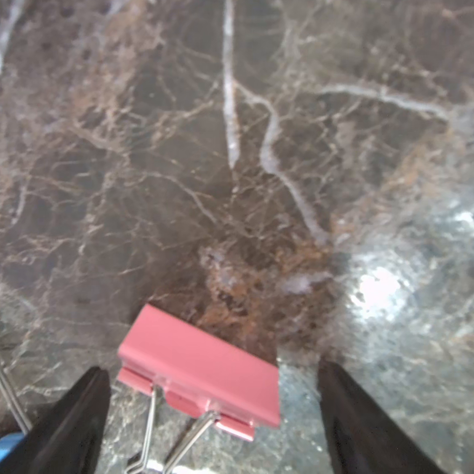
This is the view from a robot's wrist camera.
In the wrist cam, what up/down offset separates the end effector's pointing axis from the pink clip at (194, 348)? In end-effector coordinates, the vertical delta from the gripper's pointing axis to the pink clip at (194, 348) is 1.2 cm up.
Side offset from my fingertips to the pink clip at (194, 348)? In the left-right direction, the pink clip at (194, 348) is displaced from the claw by 0.6 cm left.
